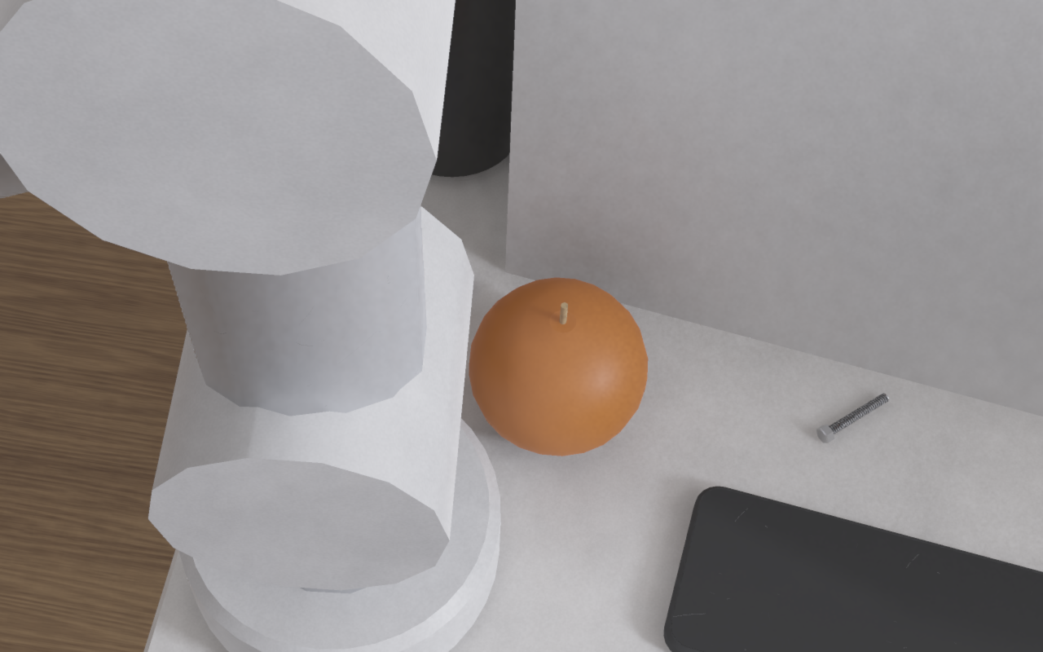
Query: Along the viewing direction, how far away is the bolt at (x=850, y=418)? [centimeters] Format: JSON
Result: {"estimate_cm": 56.8}
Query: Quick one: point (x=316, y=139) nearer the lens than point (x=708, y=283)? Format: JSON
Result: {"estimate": true}
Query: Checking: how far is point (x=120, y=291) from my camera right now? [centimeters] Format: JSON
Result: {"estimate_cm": 155.1}
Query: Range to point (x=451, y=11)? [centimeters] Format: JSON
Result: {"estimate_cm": 29.5}
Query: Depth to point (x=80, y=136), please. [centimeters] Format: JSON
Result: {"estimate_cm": 27.6}
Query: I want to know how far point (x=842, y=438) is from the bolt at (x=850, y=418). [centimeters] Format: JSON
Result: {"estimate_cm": 0.8}
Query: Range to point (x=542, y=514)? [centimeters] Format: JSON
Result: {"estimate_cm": 54.7}
